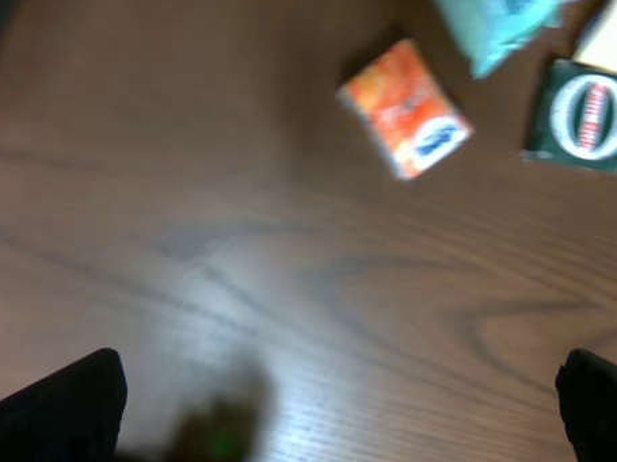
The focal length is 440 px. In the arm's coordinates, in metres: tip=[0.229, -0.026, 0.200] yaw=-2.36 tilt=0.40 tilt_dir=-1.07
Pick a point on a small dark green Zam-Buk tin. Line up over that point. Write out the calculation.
Small dark green Zam-Buk tin: pixel (586, 115)
Where the gripper would land: (301, 246)
Error right in the picture: about 0.186 m
Error up in the picture: about 0.090 m
Picture right, in the arm's axes = (cos(yaw), sin(yaw)) = (cos(-2.36), sin(-2.36)) = (-0.710, -0.704)
Picture up, in the arm's axes = (-sin(yaw), cos(yaw)) = (0.704, -0.710)
Move = error right * picture right + error up * picture up = 0.186 * (-0.710, -0.704) + 0.090 * (0.704, -0.710) = (-0.069, -0.195) m
Target = tip + move = (0.229, -0.026) + (-0.069, -0.195) = (0.160, -0.221) m
Length of the move = sqrt((-0.069)^2 + (-0.195)^2) = 0.207 m
Lined up to begin with (within 0.02 m)? 0.207 >= 0.02, so no
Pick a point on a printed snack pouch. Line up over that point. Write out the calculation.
Printed snack pouch: pixel (393, 95)
Where the gripper would land: (301, 246)
Error right in the picture: about 0.055 m
Error up in the picture: about 0.098 m
Picture right, in the arm's axes = (cos(yaw), sin(yaw)) = (cos(-2.36), sin(-2.36)) = (-0.710, -0.704)
Picture up, in the arm's axes = (-sin(yaw), cos(yaw)) = (0.704, -0.710)
Move = error right * picture right + error up * picture up = 0.055 * (-0.710, -0.704) + 0.098 * (0.704, -0.710) = (0.030, -0.108) m
Target = tip + move = (0.229, -0.026) + (0.030, -0.108) = (0.259, -0.134) m
Length of the move = sqrt(0.030^2 + (-0.108)^2) = 0.112 m
Lined up to begin with (within 0.02 m)? 0.112 >= 0.02, so no
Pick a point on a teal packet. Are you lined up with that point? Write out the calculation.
Teal packet: pixel (499, 8)
Where the gripper would land: (301, 246)
Error right in the picture: about 0.120 m
Error up in the picture: about 0.152 m
Picture right, in the arm's axes = (cos(yaw), sin(yaw)) = (cos(-2.36), sin(-2.36)) = (-0.710, -0.704)
Picture up, in the arm's axes = (-sin(yaw), cos(yaw)) = (0.704, -0.710)
Move = error right * picture right + error up * picture up = 0.120 * (-0.710, -0.704) + 0.152 * (0.704, -0.710) = (0.022, -0.192) m
Target = tip + move = (0.229, -0.026) + (0.022, -0.192) = (0.251, -0.218) m
Length of the move = sqrt(0.022^2 + (-0.192)^2) = 0.193 m
Lined up (within 0.02 m)? 0.193 >= 0.02, so no
